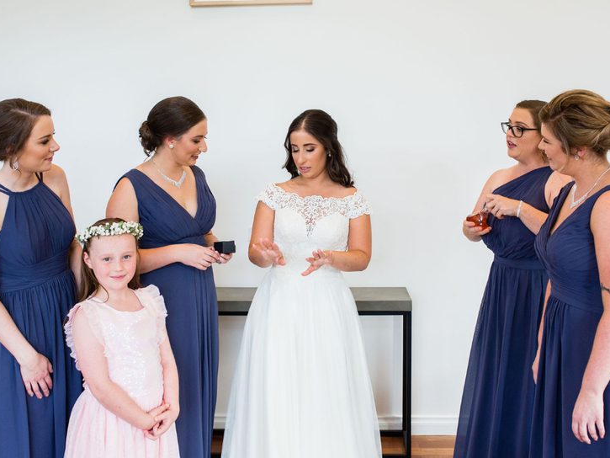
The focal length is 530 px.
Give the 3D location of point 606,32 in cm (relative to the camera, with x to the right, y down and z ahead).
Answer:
(180, -117, 319)

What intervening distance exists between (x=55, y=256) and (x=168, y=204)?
1.61ft

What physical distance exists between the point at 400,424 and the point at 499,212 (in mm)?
1747

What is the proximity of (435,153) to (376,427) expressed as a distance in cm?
167

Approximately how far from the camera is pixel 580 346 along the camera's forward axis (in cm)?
176

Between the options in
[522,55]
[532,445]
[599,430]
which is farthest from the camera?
[522,55]

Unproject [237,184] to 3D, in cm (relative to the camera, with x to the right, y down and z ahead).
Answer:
(-42, -28, 336)

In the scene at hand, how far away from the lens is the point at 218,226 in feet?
11.1

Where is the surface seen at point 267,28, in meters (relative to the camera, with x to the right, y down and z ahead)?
(-0.22, -1.21, 3.23)

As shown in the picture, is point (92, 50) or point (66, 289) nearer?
point (66, 289)

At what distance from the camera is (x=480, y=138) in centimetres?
327

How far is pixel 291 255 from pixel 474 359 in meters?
1.07

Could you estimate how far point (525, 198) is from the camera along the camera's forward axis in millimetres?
2423

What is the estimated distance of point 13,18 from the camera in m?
3.27

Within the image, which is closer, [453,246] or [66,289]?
[66,289]

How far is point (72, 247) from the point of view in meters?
2.27

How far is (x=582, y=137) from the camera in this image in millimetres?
1707

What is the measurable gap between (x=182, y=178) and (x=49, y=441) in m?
1.21

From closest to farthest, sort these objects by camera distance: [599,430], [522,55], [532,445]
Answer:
[599,430] < [532,445] < [522,55]

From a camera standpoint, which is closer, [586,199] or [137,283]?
[586,199]

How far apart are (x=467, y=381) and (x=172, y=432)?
1470 millimetres

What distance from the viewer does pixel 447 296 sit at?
3400 mm

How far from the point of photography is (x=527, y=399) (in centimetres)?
233
